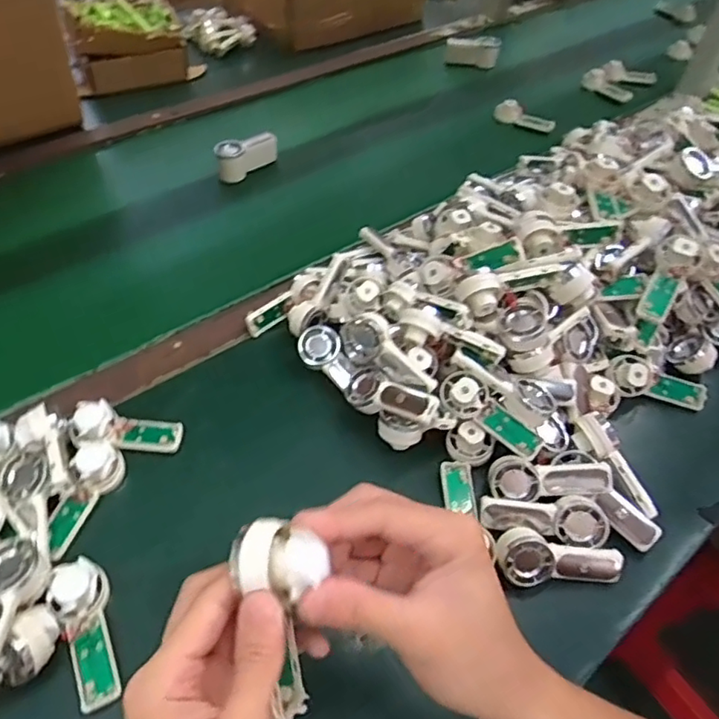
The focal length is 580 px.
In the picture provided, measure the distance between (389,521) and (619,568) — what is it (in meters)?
0.271

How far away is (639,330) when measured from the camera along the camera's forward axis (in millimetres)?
571

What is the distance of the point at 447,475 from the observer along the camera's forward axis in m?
0.504

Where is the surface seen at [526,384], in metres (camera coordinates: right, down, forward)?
(0.142, 0.021, 0.513)

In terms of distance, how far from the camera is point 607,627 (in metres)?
0.452

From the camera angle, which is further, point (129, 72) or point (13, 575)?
point (129, 72)

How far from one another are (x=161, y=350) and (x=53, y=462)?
164mm

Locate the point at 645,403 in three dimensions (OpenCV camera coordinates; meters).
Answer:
(0.275, 0.041, 0.588)

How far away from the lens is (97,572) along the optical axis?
40.5 centimetres

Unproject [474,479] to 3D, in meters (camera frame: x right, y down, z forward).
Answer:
(0.096, 0.101, 0.510)

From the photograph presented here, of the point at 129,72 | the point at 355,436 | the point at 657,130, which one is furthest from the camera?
the point at 129,72

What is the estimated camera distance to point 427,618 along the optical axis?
0.281m

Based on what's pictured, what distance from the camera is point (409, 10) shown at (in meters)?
1.152

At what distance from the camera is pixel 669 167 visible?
2.214ft

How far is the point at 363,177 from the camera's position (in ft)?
3.636

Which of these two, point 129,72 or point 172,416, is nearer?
point 172,416

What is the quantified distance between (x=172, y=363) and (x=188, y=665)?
352 mm

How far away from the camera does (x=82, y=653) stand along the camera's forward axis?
0.388 metres

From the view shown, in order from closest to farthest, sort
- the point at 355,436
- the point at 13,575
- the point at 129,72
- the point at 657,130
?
the point at 13,575 < the point at 355,436 < the point at 657,130 < the point at 129,72

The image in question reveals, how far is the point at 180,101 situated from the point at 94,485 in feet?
2.562

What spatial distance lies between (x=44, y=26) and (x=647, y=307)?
80.3 centimetres

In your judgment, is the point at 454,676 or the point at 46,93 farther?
the point at 46,93
